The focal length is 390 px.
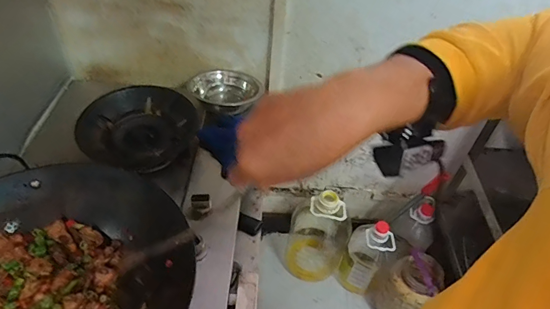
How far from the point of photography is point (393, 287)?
129.6 cm

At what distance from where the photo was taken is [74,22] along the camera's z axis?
1.02 meters

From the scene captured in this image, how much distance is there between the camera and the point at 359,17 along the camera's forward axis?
39.90 inches

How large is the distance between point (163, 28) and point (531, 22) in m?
0.90

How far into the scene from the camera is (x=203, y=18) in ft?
3.33

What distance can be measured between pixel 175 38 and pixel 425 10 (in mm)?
683

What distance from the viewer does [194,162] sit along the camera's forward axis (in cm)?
97.2

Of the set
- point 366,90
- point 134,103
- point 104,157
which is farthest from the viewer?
point 134,103

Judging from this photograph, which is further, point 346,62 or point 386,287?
point 386,287

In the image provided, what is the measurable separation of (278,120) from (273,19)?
77.7 centimetres

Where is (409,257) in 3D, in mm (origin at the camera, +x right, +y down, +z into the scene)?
(453, 347, 1318)

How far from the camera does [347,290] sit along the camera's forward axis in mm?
1505

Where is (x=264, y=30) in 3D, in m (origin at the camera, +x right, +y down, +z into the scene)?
(-0.027, -0.326, 1.035)

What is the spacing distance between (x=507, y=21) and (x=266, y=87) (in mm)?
811

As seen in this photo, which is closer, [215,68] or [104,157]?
[104,157]

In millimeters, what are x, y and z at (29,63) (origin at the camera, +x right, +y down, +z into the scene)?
(-637, -236, 1019)

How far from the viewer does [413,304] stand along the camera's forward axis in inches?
49.97

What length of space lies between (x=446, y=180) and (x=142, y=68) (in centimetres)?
103.8

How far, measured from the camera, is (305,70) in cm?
109.4

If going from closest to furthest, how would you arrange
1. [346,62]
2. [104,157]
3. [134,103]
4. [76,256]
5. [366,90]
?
[366,90], [76,256], [104,157], [134,103], [346,62]

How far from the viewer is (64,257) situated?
0.63 m

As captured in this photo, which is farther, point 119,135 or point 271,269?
point 271,269

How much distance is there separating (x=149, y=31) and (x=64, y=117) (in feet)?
1.08
